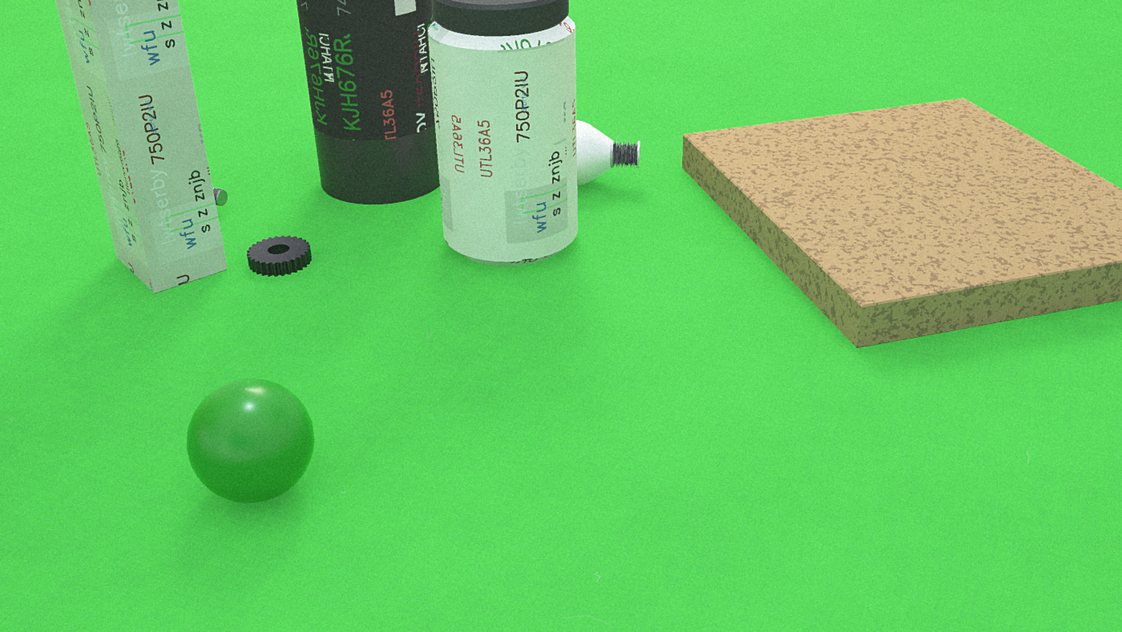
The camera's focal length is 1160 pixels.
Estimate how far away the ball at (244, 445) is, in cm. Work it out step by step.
Real span ≈ 4.6 cm
Edges: (205, 485), (295, 395)
Span in pixels = √((295 - 205)² + (485 - 395)²) = 127 px
Distance from the camera = focal length × real span / span in pixels = 1160 × 4.6 / 127 = 42.0 cm
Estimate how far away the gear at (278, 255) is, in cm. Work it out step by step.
Real span ≈ 3.2 cm
Edges: (248, 259), (310, 252)
Span in pixels = √((310 - 248)² + (259 - 252)²) = 62 px
Distance from the camera = focal length × real span / span in pixels = 1160 × 3.2 / 62 = 59.9 cm
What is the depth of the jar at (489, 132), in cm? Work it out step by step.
Real span ≈ 7.0 cm
Edges: (436, 133), (576, 131)
Span in pixels = √((576 - 436)² + (133 - 131)²) = 140 px
Distance from the camera = focal length × real span / span in pixels = 1160 × 7.0 / 140 = 58.0 cm
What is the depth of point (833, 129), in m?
0.705
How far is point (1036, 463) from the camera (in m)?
0.457
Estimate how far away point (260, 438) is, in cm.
41.9
